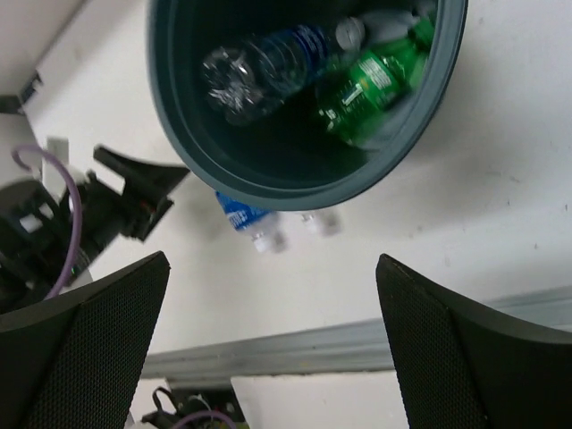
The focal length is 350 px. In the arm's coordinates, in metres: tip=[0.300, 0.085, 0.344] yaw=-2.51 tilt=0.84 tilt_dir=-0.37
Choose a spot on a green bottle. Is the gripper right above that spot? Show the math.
Green bottle: at (390, 69)
Going straight down, the gripper lands at: (421, 184)
Error right in the picture ≈ -0.035 m
Error up in the picture ≈ 0.128 m
Picture right, in the arm's axes = (cos(yaw), sin(yaw)) = (cos(-2.51), sin(-2.51)) = (-0.807, -0.590)
Picture up, in the arm's axes = (-sin(yaw), cos(yaw)) = (0.590, -0.807)
Move = error right × picture right + error up × picture up = -0.035 × (-0.807, -0.590) + 0.128 × (0.590, -0.807) = (0.104, -0.083) m
New position = tip + move = (0.300, 0.085) + (0.104, -0.083) = (0.404, 0.002) m
Length of the move = √(0.104² + (-0.083)²) = 0.133 m
Lined up (within 0.02 m)? 0.133 ≥ 0.02, so no
